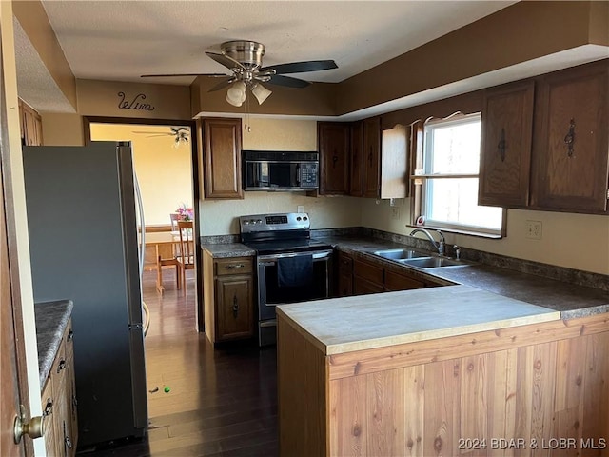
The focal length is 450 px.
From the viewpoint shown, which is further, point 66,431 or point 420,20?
point 420,20

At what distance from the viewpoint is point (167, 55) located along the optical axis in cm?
318

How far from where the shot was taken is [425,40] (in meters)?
2.87

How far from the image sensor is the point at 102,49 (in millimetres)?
3049

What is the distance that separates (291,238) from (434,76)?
2247mm

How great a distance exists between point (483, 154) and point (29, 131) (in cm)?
312

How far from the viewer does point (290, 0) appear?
7.28 ft

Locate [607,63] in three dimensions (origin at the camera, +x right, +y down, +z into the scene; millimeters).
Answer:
(1411, -769, 2098)

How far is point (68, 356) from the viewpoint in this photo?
231cm

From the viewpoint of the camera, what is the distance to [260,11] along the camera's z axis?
2.35m

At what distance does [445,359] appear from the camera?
1877 millimetres

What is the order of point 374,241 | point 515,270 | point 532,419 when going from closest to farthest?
point 532,419 → point 515,270 → point 374,241

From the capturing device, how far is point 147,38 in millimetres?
2793

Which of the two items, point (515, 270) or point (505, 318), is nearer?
point (505, 318)

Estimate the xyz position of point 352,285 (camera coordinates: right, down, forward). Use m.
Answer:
(0.43, 0.50, 4.00)

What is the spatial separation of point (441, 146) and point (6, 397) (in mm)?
3592

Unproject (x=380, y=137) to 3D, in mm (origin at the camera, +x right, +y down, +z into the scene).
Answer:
(680, -816, 4047)

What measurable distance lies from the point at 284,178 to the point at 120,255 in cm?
211

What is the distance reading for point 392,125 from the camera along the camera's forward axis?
3.90 m

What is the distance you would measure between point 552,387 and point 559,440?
0.28 metres

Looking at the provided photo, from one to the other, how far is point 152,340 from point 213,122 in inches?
84.5

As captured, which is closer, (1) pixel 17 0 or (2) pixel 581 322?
(1) pixel 17 0

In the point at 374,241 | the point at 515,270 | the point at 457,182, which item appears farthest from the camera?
the point at 374,241
